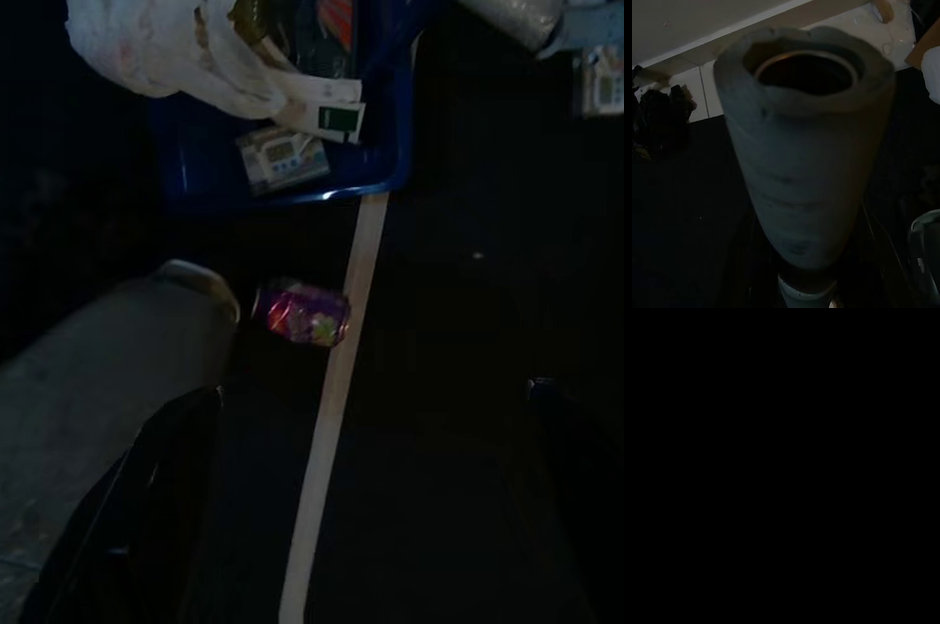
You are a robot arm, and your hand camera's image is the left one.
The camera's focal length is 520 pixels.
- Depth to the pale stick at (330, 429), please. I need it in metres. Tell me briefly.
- Depth: 0.639 m.
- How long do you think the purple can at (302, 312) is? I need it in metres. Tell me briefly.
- Somewhere around 0.104 m.
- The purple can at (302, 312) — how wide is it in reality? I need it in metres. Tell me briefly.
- About 0.064 m across.
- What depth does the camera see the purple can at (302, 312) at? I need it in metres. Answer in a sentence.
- I'd estimate 0.562 m.
